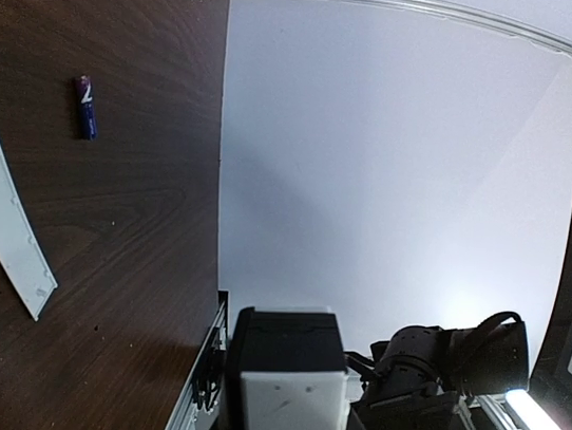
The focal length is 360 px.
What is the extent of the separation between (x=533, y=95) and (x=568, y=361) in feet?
6.875

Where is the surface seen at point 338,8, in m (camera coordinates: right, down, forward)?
(0.120, -0.474, 0.719)

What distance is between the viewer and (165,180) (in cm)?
39.2

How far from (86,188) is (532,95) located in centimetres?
99.4

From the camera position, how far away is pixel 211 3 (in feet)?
1.710

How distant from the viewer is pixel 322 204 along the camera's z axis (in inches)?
30.85

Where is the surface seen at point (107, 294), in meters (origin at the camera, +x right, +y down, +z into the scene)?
(-0.144, 0.062, 0.256)

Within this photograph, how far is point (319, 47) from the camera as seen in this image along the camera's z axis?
73.2 centimetres

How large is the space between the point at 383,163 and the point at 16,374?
29.84 inches

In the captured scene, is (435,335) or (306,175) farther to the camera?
(306,175)

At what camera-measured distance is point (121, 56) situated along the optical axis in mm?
253

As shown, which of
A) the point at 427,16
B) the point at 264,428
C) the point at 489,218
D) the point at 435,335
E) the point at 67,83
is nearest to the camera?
the point at 264,428

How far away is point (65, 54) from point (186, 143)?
0.286 metres

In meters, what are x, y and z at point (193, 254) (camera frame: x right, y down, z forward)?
(-0.144, 0.060, 0.536)

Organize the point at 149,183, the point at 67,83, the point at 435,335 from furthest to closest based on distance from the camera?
the point at 149,183, the point at 435,335, the point at 67,83

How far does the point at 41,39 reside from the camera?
0.151 meters

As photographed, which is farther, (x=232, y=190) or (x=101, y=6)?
(x=232, y=190)

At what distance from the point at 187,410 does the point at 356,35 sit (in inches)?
32.16

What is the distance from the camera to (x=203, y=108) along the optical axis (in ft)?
1.764

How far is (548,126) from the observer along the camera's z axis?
758mm

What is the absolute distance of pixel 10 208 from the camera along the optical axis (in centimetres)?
14.2

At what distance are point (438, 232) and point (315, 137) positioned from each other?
0.369 m

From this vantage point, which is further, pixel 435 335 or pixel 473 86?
pixel 473 86
